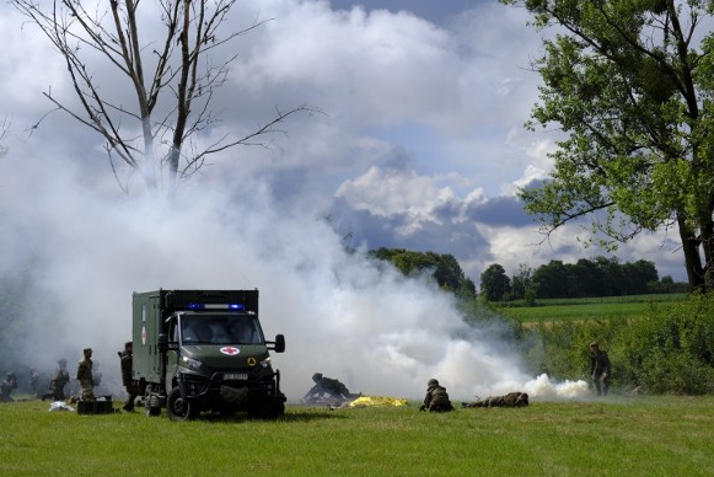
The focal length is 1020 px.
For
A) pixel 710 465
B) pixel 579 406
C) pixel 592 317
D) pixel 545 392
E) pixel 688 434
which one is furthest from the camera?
pixel 592 317

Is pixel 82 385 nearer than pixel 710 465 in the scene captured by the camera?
No

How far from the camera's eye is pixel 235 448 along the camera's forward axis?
1764 centimetres

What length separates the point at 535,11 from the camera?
4059 cm

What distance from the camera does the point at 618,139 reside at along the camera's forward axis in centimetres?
3917

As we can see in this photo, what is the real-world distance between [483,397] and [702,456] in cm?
1632

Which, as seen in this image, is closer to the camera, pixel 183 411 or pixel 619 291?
pixel 183 411

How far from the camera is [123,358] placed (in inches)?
1119

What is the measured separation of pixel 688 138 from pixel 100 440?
82.7 ft

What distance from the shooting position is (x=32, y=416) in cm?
2490

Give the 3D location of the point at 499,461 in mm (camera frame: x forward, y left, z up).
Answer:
(15799, -2198, -3440)

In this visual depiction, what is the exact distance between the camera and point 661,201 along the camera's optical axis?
34.9 m

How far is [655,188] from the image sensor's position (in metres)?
35.2

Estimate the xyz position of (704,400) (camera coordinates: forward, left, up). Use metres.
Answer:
(30.50, -10.33, -4.80)

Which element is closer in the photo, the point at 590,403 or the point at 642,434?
the point at 642,434

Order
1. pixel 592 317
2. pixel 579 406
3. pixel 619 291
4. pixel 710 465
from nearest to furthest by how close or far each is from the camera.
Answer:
pixel 710 465 → pixel 579 406 → pixel 592 317 → pixel 619 291

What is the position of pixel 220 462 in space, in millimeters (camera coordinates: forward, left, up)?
(15815, 2111, -3471)

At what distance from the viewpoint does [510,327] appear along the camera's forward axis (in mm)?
41297

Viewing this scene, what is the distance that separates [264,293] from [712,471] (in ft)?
73.1

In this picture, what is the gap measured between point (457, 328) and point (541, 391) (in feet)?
21.7

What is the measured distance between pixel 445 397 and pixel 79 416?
9.01 m

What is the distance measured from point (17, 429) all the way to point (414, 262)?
102 feet

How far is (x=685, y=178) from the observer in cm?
3454
